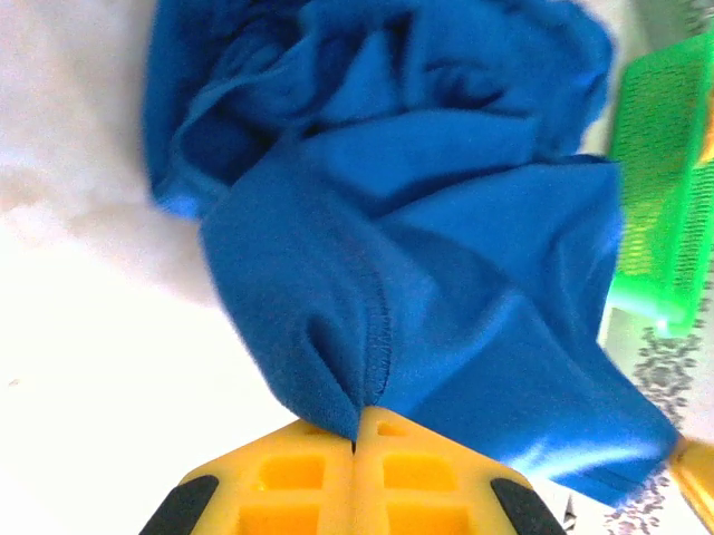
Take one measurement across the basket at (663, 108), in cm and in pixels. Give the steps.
Physical size ≈ 33.4 cm
Edges: (659, 332), (664, 49)
Size in the image = sqrt((664 - 659)^2 + (332 - 49)^2) = 283 px
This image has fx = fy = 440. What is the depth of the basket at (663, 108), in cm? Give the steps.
Distance = focal length * physical size / size in the image = 440 * 33.4 / 283 = 51.9 cm
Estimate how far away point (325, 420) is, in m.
0.080
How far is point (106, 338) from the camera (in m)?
0.176
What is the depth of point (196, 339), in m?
0.204
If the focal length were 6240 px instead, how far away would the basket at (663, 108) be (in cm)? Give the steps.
Distance = focal length * physical size / size in the image = 6240 * 33.4 / 283 = 736.5 cm
